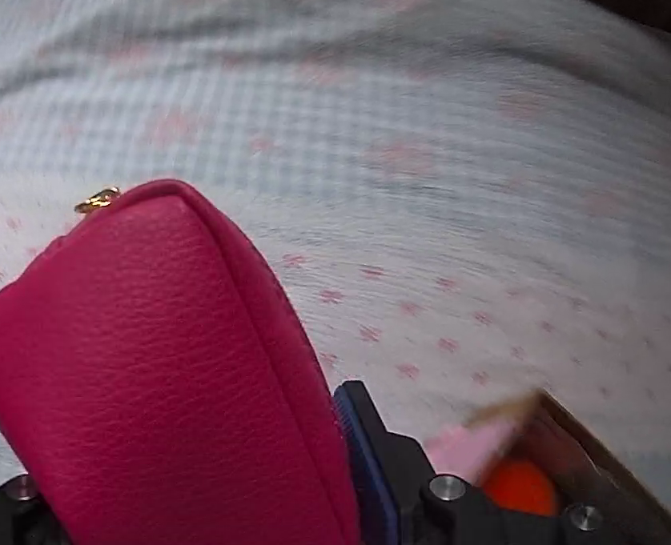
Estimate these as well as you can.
If I drew a straight line from the spot at pixel x=490, y=319 to the spot at pixel x=484, y=170, how long would it be? Report lengths in centimetres. Use a full sentence. -> In the real scene, the spot at pixel x=490, y=319 and the spot at pixel x=484, y=170 are separated by 13.3 centimetres, point to point.
What distance is the spot at pixel x=612, y=286 from the camera at? Report lengths in centimetres. Use a full sentence. -> Judging by eye, the spot at pixel x=612, y=286 is 39.8 centimetres from the camera.
which one is more distant the spot at pixel x=404, y=419 or the spot at pixel x=195, y=122
Use a full sentence. -> Between the spot at pixel x=195, y=122 and the spot at pixel x=404, y=419, the one that lies farther from the camera is the spot at pixel x=195, y=122.
Can you tell if the spot at pixel x=552, y=339 is more than 20 centimetres away from the camera? Return a boolean. -> True
Report the depth value at the spot at pixel x=484, y=170. Report lengths in centimetres. Use a full sentence. -> In camera coordinates, the spot at pixel x=484, y=170 has a depth of 41.7 centimetres.
